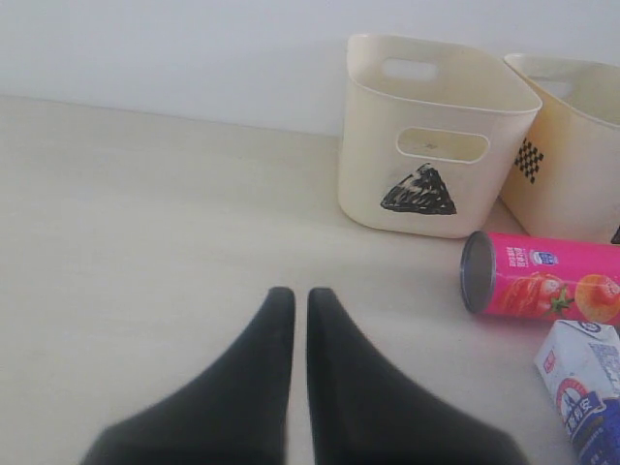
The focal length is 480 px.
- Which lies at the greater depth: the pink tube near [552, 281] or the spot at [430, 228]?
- The more distant is the spot at [430, 228].
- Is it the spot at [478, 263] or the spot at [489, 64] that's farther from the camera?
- It's the spot at [489, 64].
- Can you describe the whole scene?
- Two cream bins with handle openings stand at the back right of a pale surface, one marked with a black triangle and the other with a checkered patch. In front of them are a pink can with tomatoes pictured on it and a white and blue carton, both cut off by the right edge. Two dark gripper fingers reach in from the bottom, and the left side of the surface is empty.
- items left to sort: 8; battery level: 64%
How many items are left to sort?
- There are 8 items left to sort.
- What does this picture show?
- It shows a pale tabletop with two cream bins, a pink can lying on its side and a white and blue carton, seen from behind a dark gripper.
